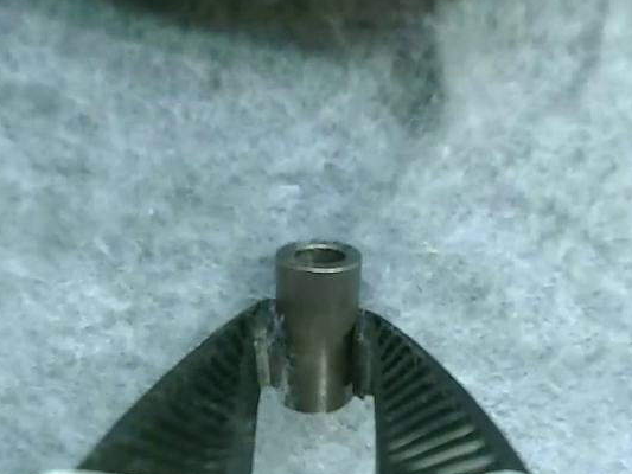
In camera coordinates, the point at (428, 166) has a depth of 4 inches.
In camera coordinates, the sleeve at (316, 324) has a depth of 4 inches.
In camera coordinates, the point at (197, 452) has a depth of 3 inches.
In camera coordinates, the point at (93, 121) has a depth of 5 inches.
